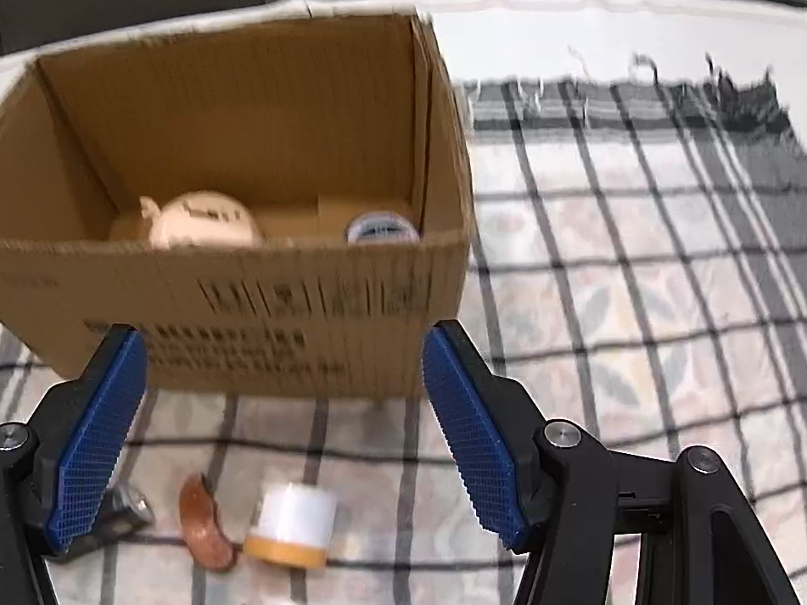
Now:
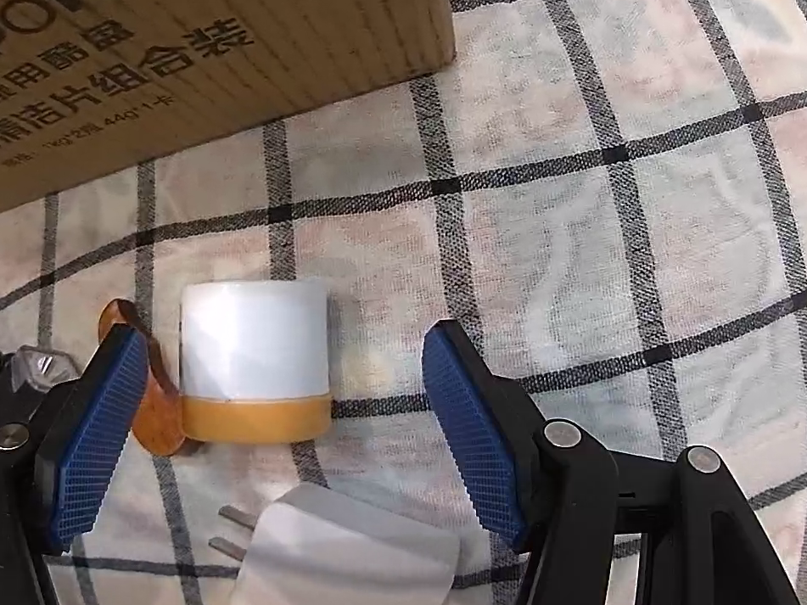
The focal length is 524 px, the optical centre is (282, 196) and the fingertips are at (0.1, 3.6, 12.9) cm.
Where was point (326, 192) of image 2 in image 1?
[344, 447]
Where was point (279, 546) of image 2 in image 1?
out of view
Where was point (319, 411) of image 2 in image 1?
[316, 555]
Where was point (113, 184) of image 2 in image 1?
[204, 400]
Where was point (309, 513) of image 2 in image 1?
out of view
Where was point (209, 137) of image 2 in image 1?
[281, 395]
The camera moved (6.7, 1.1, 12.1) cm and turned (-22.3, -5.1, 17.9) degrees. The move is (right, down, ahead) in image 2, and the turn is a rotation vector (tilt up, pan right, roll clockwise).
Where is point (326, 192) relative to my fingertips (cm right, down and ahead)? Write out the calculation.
Same point in image 1: (344, 447)
Lens distortion: too large to triangulate
Depth ≈ 15.9 cm
Right of the camera = (x - centre x) · depth / focal length = (326 - 282) · 15.9 / 524 = 1.3 cm
Down from the camera = (y - centre y) · depth / focal length = (192 - 196) · 15.9 / 524 = -0.1 cm
Offset = (right, down, depth) - fingertips = (1.3, -0.1, 15.9) - (0.1, 3.6, 12.9) = (1.2, -3.7, 3.0) cm
Would closing now pinch that exact spot? no
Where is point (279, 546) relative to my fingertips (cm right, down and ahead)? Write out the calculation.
Same point in image 1: out of view, so can't triangulate
Depth ≈ 11.5 cm
Right of the camera ≈ -0.1 cm
Down from the camera ≈ 9.1 cm
Offset = (right, down, depth) - fingertips = (-0.1, 9.1, 11.5) - (0.1, 3.6, 12.9) = (-0.2, 5.5, -1.4) cm
Would closing now pinch that exact spot? no
